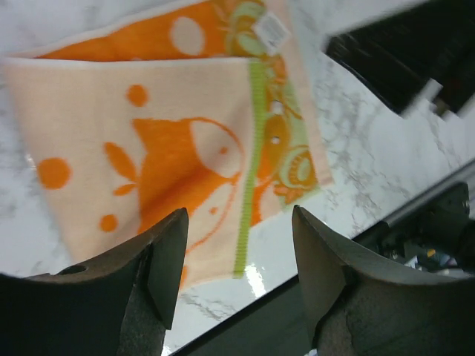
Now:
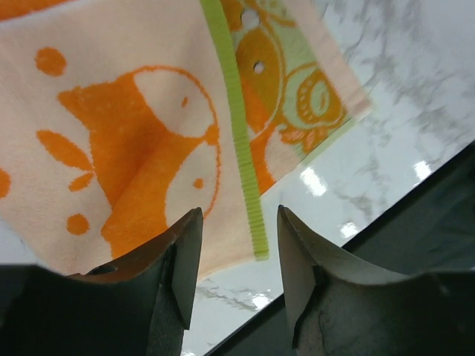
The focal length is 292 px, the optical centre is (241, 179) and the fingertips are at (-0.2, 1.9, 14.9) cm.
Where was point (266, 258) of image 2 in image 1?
[240, 277]
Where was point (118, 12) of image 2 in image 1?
[196, 76]
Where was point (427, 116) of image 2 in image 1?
[361, 196]
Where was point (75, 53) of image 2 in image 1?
[157, 95]
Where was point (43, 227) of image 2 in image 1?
[80, 219]
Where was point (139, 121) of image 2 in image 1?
[184, 154]
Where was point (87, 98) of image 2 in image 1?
[152, 128]
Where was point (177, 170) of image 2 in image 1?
[202, 197]
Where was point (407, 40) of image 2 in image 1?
[359, 146]
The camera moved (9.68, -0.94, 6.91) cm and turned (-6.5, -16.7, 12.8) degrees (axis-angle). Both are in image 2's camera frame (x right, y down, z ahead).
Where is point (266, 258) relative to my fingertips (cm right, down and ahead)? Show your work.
Match in image 1: (240, 277)
Lens distortion: small
Corrected for the turn = (240, 277) rotated by (6.5, 16.7, -12.8) degrees = (345, 234)
Disparity in x = 345 - 266 = 79 px
Pixels from centre = 345 - 241 = 104 px
Depth = (focal length · move right - pixels from centre · move ahead) / disparity = (292 · 9.68 - 104 · 6.91) / 79 = (2826.56 - 718.64) / 79 = 2107.92 / 79 = 26.7 cm
Right of the camera = (x - centre x) · depth / focal length = (266 - 241) · 26.7 / 292 = 2.3 cm
Down from the camera = (y - centre y) · depth / focal length = (258 - 179) · 26.7 / 292 = 7.2 cm
From the fingertips = (right, down, depth) - fingertips = (2.3, 7.2, 26.7) - (-0.2, 1.9, 14.9) = (2.5, 5.3, 11.8) cm
Would closing now pinch that exact spot? no
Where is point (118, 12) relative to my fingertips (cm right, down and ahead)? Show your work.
Match in image 1: (196, 76)
Lens distortion: small
Corrected for the turn = (196, 76) rotated by (6.5, 16.7, -12.8) degrees = (255, 42)
Disparity in x = 255 - 118 = 137 px
Pixels from centre = 255 - 241 = 14 px
Depth = (focal length · move right - pixels from centre · move ahead) / disparity = (292 · 9.68 - 14 · 6.91) / 137 = (2826.56 - 96.74) / 137 = 2729.82 / 137 = 19.9 cm
Right of the camera ≈ -8.5 cm
Down from the camera ≈ -11.5 cm
From the fingertips = (right, down, depth) - fingertips = (-8.5, -11.5, 19.9) - (-0.2, 1.9, 14.9) = (-8.3, -13.4, 5.0) cm
Would closing now pinch that exact spot? no
